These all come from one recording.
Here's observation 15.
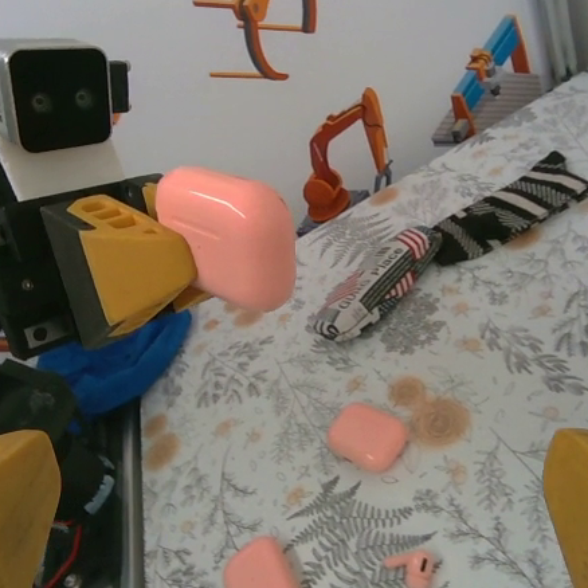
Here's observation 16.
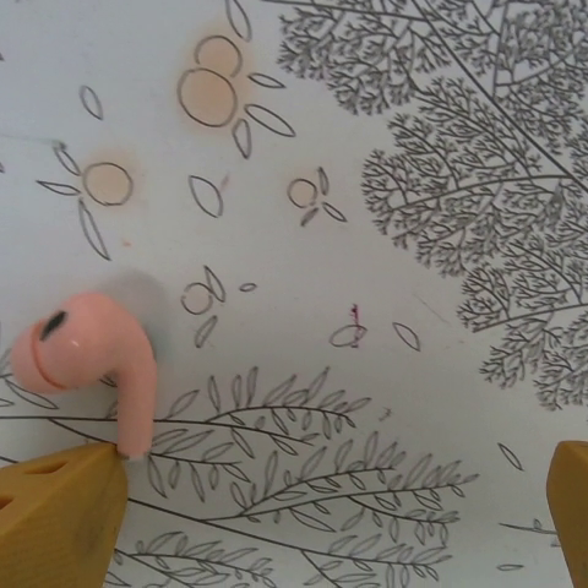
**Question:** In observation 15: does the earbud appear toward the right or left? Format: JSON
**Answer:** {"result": "right"}

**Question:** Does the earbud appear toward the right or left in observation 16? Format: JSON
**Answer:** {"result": "left"}

